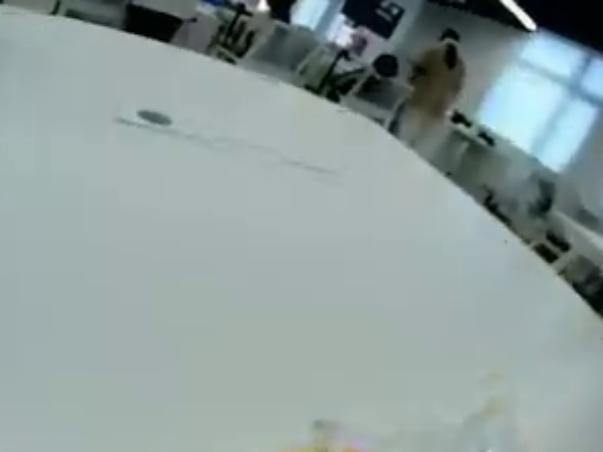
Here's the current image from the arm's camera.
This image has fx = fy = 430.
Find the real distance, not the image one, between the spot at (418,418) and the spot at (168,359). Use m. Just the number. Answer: 0.141
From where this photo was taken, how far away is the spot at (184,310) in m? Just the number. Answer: 0.220
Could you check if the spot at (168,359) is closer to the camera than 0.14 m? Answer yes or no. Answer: No.
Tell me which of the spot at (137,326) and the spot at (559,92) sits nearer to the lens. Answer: spot at (137,326)
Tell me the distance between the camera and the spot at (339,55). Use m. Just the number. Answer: 3.374
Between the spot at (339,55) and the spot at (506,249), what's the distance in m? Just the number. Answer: 3.084
